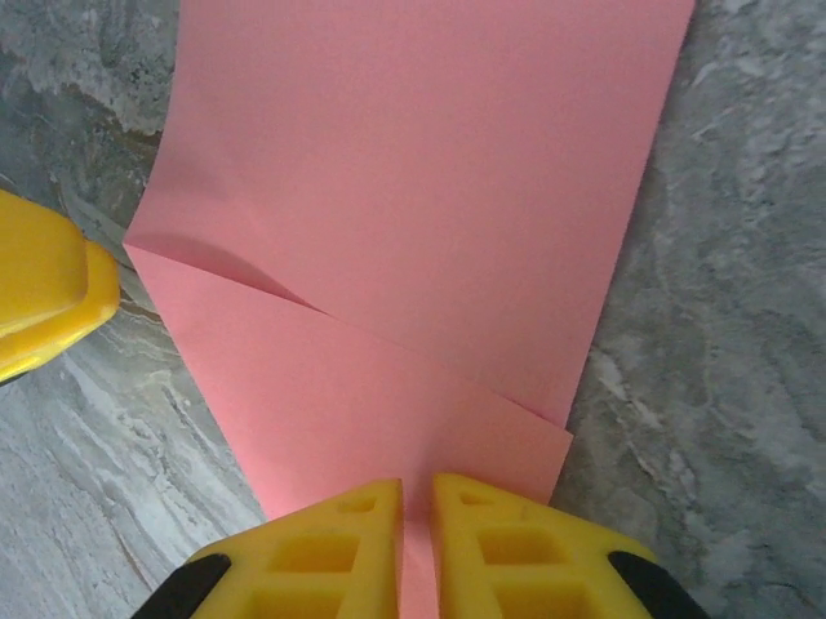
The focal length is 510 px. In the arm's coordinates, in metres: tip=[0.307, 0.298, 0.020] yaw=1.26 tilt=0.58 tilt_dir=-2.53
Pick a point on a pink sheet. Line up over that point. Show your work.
Pink sheet: pixel (374, 239)
Where the gripper would land: (423, 498)
Offset right in the picture: about -0.009 m
Offset up in the picture: about 0.048 m
Picture right, in the arm's axes = (cos(yaw), sin(yaw)) = (cos(1.26), sin(1.26)) = (0.306, 0.952)
Picture up, in the arm's axes = (-sin(yaw), cos(yaw)) = (-0.952, 0.306)
Move = offset right * picture right + offset up * picture up = -0.009 * (0.306, 0.952) + 0.048 * (-0.952, 0.306) = (-0.048, 0.006) m
Target = tip + move = (0.307, 0.298) + (-0.048, 0.006) = (0.259, 0.304) m
Length of the move = sqrt((-0.048)^2 + 0.006^2) = 0.048 m
Already lined up (within 0.02 m)? 0.048 >= 0.02, so no
